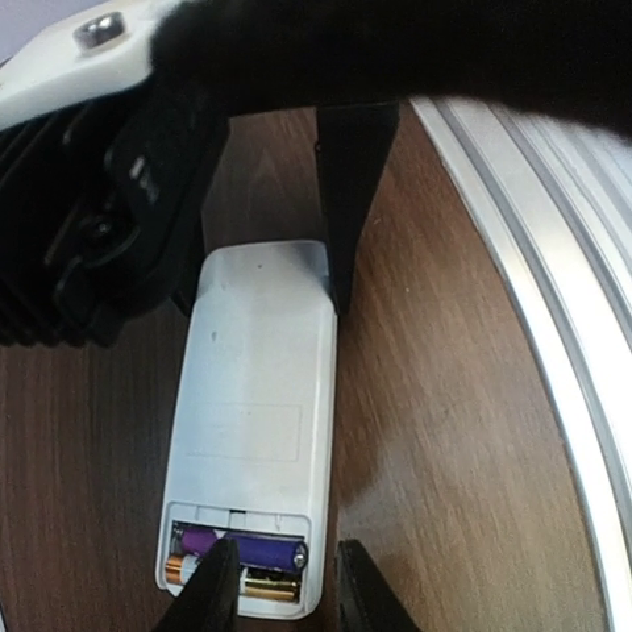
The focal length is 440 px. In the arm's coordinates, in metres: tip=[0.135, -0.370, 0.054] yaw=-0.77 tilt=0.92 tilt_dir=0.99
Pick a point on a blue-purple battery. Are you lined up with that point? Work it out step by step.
Blue-purple battery: at (287, 556)
Spot straight below the gripper: (312, 554)
Error right in the image ≈ -0.007 m
Error up in the image ≈ -0.001 m
Image right, in the arm's axes = (cos(yaw), sin(yaw)) = (cos(-0.77), sin(-0.77)) = (0.718, -0.696)
Image up, in the arm's axes = (-sin(yaw), cos(yaw)) = (0.696, 0.718)
Move = error right × image right + error up × image up = -0.007 × (0.718, -0.696) + (-0.001) × (0.696, 0.718) = (-0.006, 0.004) m
Target = tip + move = (0.135, -0.370) + (-0.006, 0.004) = (0.129, -0.366) m
Length of the move = √((-0.006)² + 0.004²) = 0.007 m
Lined up (within 0.02 m)? 0.007 < 0.02, so yes
